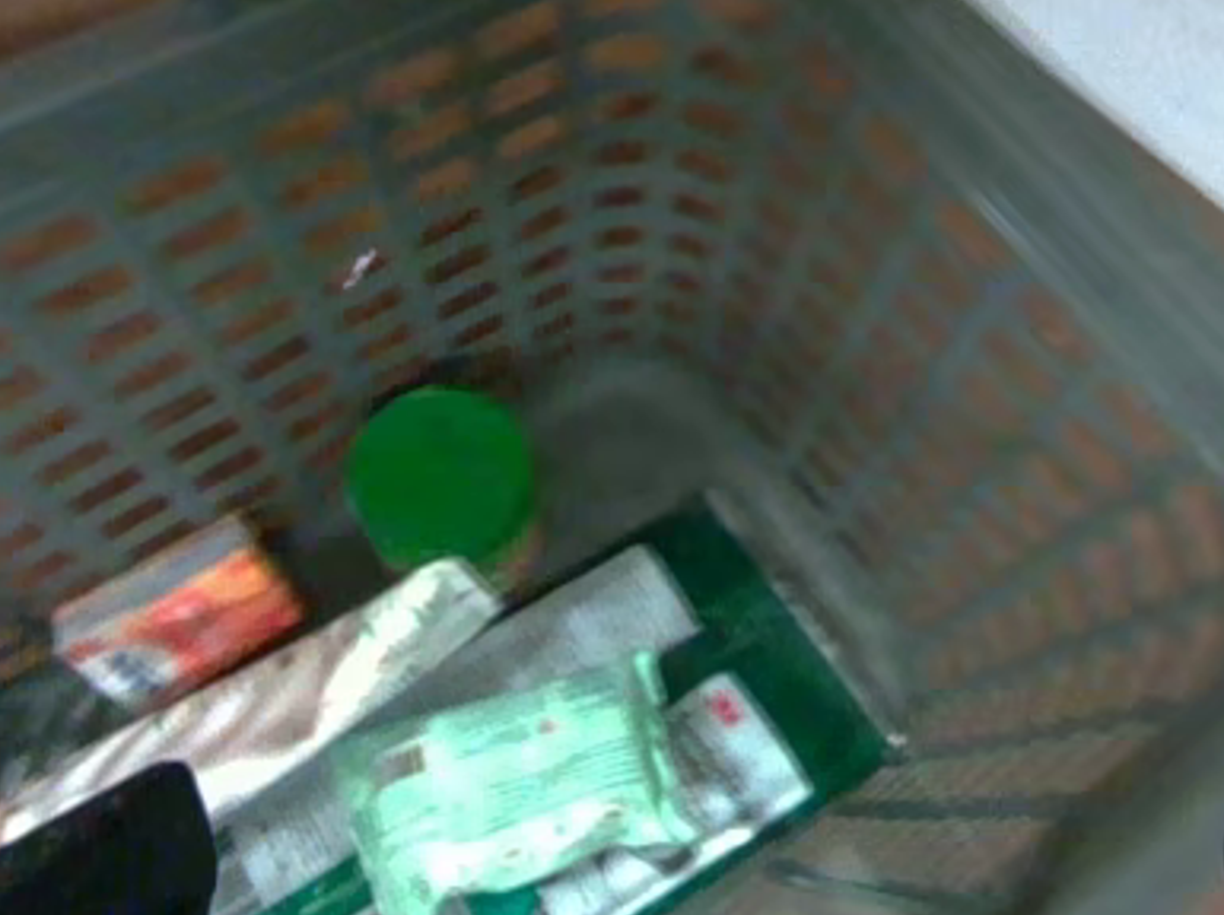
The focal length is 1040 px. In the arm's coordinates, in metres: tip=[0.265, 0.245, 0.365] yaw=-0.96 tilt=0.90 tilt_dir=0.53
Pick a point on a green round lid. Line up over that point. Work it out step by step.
Green round lid: pixel (440, 474)
Where the gripper would land: (637, 900)
Error right in the image ≈ -0.083 m
Error up in the image ≈ 0.148 m
Image right, in the arm's axes = (cos(yaw), sin(yaw)) = (cos(-0.96), sin(-0.96)) = (0.574, -0.819)
Image up, in the arm's axes = (-sin(yaw), cos(yaw)) = (0.819, 0.574)
Move = error right × image right + error up × image up = -0.083 × (0.574, -0.819) + 0.148 × (0.819, 0.574) = (0.074, 0.153) m
New position = tip + move = (0.265, 0.245) + (0.074, 0.153) = (0.339, 0.398) m
Distance to move = √(0.074² + 0.153²) = 0.170 m
Already lined up (within 0.02 m)? 0.170 ≥ 0.02, so no
